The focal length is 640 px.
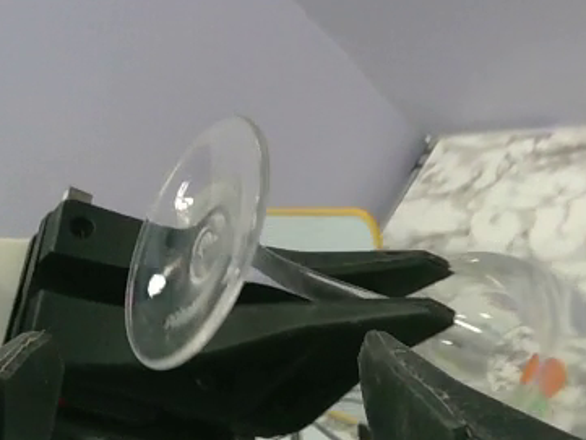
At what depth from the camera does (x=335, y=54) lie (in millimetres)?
1023

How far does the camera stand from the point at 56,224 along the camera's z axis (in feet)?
0.64

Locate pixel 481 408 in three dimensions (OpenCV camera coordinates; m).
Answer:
(0.027, 0.028, 0.094)

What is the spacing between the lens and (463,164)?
3.258ft

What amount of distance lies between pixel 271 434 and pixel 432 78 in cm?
83.1

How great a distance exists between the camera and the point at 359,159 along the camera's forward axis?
106.7 centimetres

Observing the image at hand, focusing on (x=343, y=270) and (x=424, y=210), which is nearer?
(x=343, y=270)

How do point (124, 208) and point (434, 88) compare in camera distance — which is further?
point (434, 88)

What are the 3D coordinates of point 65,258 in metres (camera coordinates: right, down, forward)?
(-0.070, 0.012, 0.190)

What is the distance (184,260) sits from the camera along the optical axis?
0.574 feet

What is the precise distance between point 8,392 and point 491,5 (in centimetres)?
77.6

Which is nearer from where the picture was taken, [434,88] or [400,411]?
[400,411]

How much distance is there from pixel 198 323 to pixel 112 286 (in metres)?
0.05

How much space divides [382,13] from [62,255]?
30.91 inches

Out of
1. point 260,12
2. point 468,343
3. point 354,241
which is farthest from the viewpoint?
point 260,12

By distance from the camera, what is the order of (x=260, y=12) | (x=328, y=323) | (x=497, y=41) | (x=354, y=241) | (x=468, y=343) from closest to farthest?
(x=328, y=323) < (x=468, y=343) < (x=354, y=241) < (x=497, y=41) < (x=260, y=12)

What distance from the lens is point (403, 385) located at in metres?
0.11

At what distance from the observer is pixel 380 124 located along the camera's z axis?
3.556 feet

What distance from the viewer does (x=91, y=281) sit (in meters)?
0.20

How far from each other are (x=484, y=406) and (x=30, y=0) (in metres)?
0.82

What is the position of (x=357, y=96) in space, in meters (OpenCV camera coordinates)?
(0.102, -0.197, 1.054)

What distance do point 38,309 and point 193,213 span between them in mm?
53

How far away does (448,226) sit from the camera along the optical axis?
93.1cm
